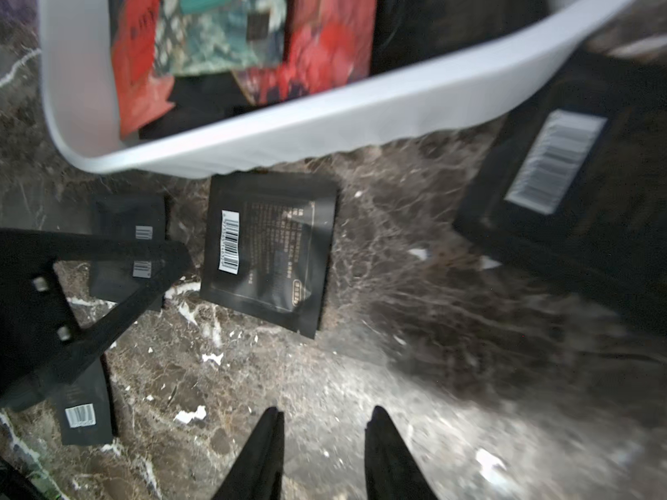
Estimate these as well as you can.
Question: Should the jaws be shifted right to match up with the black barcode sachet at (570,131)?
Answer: yes

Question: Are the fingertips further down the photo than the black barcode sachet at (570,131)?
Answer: Yes.

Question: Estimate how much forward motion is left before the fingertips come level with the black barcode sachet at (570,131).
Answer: 0.056 metres or so.

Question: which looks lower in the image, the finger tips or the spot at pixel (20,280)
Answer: In the image, the finger tips appear lower than the spot at pixel (20,280).

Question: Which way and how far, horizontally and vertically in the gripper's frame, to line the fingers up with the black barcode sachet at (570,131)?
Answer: It's 0.097 metres to the right and 0.080 metres up in the gripper's frame.

